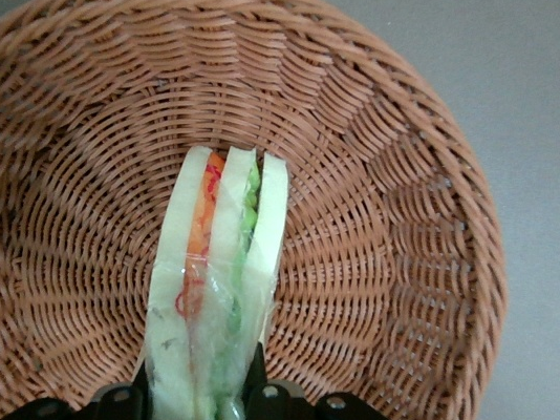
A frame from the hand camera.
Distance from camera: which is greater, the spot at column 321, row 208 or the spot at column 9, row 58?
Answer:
Between the spot at column 321, row 208 and the spot at column 9, row 58, the one lying at greater depth is the spot at column 321, row 208.
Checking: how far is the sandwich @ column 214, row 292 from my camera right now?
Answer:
The sandwich @ column 214, row 292 sits 15.1 centimetres from the camera.
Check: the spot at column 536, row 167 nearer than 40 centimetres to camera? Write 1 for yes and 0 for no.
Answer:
1
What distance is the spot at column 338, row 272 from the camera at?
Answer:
The camera is separated from the spot at column 338, row 272 by 22.5 centimetres.
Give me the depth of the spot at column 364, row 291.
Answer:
The spot at column 364, row 291 lies at roughly 23.0 centimetres from the camera.
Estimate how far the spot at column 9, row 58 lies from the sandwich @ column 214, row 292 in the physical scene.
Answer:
The Euclidean distance from the sandwich @ column 214, row 292 to the spot at column 9, row 58 measures 13.3 centimetres.
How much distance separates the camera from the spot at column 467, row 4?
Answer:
By my estimate, the spot at column 467, row 4 is 21.7 centimetres from the camera.
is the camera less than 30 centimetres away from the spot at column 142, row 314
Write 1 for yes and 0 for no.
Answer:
1
